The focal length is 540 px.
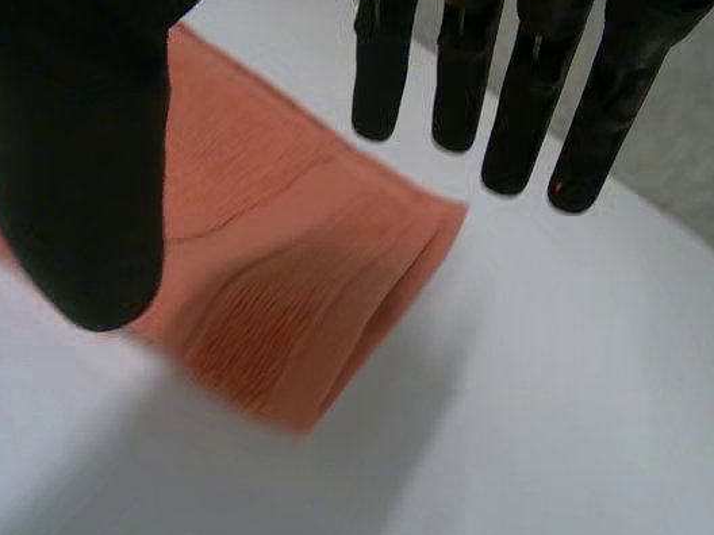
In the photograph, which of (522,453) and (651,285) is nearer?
(522,453)

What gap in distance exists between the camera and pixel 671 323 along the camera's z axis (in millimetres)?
385

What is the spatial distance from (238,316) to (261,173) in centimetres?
10.6

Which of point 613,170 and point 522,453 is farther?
point 613,170

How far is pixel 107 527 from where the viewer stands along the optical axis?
141mm

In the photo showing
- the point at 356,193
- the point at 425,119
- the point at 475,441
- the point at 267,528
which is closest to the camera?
the point at 267,528

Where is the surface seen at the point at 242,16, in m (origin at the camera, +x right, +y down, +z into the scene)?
(-0.091, -0.200, 0.430)

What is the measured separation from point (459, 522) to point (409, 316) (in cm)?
9.7

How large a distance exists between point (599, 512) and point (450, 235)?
166mm

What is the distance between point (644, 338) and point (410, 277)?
7.24 inches

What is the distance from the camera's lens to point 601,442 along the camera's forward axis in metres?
0.251

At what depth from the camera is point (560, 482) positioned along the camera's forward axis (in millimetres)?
220

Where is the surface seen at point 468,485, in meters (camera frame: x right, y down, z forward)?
(0.042, 0.083, 0.198)

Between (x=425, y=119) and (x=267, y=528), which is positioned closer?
(x=267, y=528)

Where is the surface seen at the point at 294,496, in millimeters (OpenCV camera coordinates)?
(-20, 73, 167)

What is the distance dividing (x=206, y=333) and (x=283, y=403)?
1.52 inches

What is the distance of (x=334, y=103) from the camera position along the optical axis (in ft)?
1.292

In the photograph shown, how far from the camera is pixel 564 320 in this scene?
0.312m

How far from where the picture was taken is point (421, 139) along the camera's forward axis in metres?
0.413

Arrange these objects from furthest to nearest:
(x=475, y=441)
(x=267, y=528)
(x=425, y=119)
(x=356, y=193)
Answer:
1. (x=425, y=119)
2. (x=356, y=193)
3. (x=475, y=441)
4. (x=267, y=528)

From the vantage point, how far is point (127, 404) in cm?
16.7

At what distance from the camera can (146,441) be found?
161mm

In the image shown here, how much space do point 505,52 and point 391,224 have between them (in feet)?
1.232
